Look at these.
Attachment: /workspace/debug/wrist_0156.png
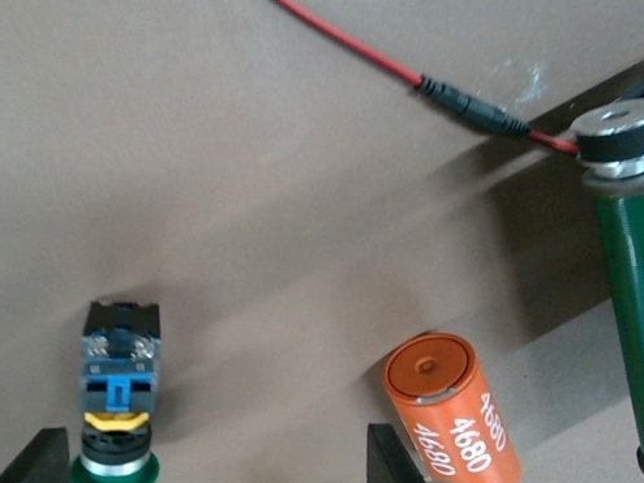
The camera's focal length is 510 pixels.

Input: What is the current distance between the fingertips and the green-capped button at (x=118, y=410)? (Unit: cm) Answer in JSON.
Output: {"value_cm": 5}
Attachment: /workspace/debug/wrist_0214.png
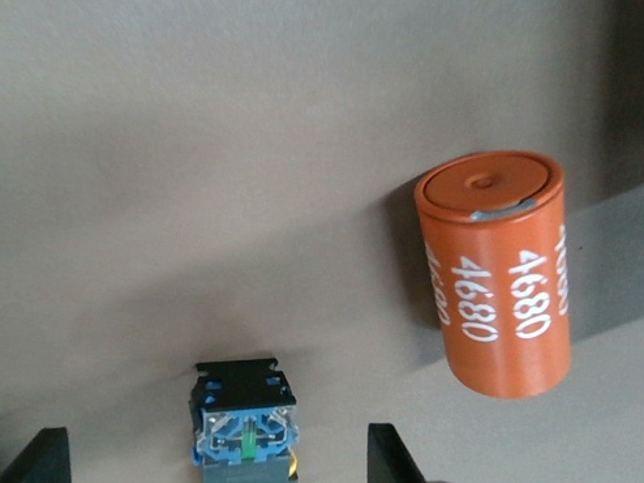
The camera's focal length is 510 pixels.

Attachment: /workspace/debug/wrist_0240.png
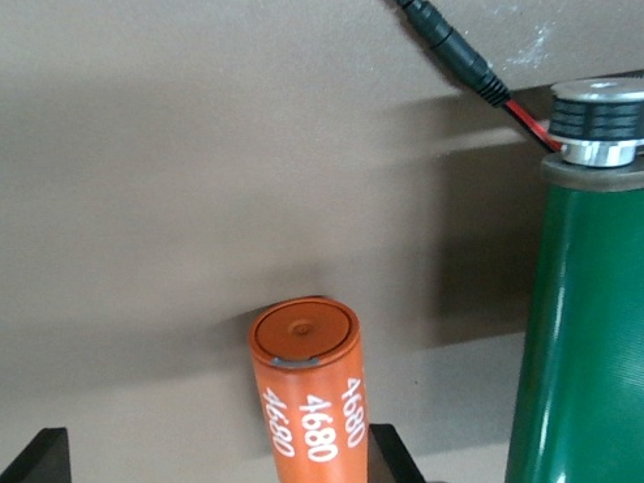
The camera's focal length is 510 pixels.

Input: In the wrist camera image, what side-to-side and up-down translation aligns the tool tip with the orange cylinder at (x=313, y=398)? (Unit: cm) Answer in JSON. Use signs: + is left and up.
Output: {"left_cm": -3, "up_cm": 0}
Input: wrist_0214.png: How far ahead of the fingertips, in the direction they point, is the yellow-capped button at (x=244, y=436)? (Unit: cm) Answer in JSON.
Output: {"value_cm": 1}
